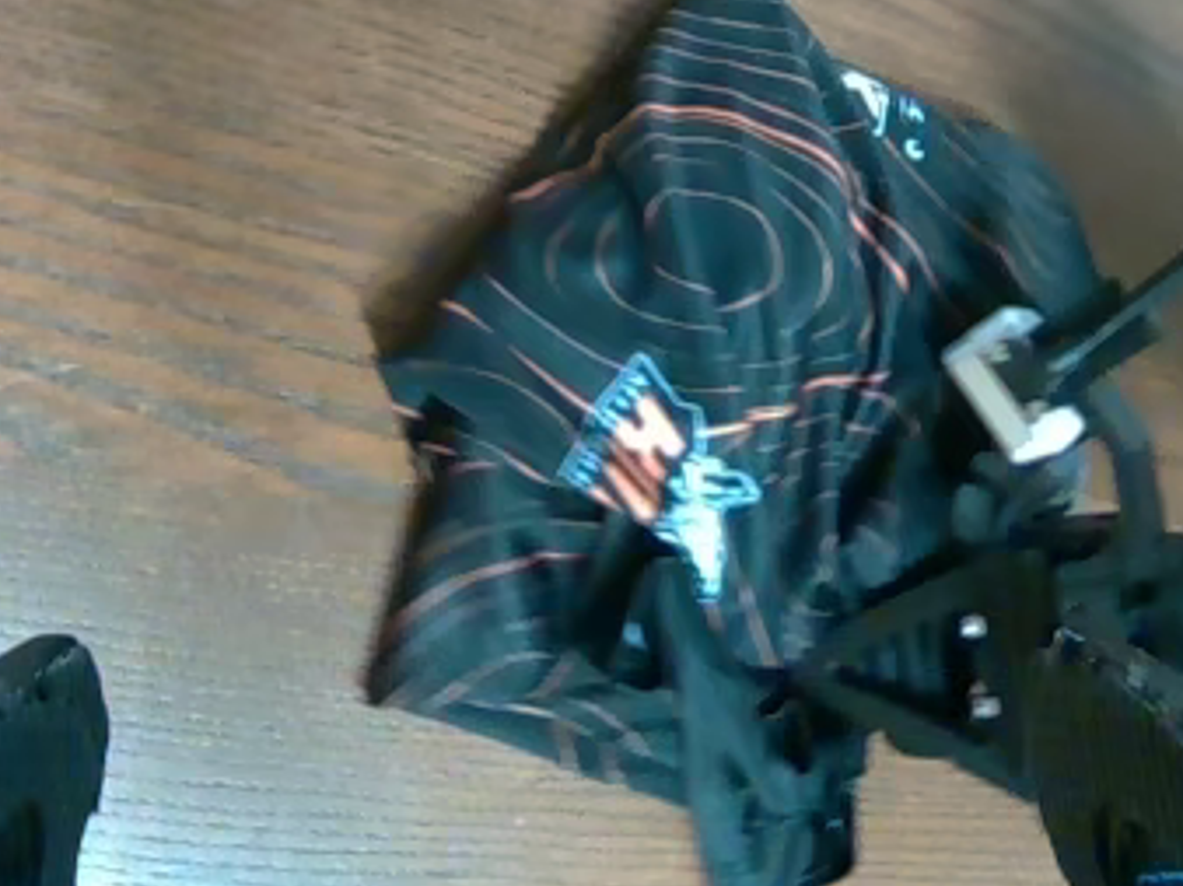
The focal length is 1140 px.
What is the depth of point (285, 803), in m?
0.299
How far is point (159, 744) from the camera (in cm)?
28.9
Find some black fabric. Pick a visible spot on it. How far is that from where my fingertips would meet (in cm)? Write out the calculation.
Where the fingertips would meet: at (558, 691), depth ~ 9.5 cm
Black fabric: at (694, 443), depth ~ 31.9 cm
Forward = object depth - fingertip depth = 31.9 - 9.5 = 22.4 cm
Right of the fingertips ~ 3.6 cm
Down from the fingertips ~ 0.9 cm
Distance = sqrt(forward**2 + right**2 + down**2) = sqrt(22.4**2 + 3.6**2 + 0.9**2) = 22.7 cm
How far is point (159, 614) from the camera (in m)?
0.292
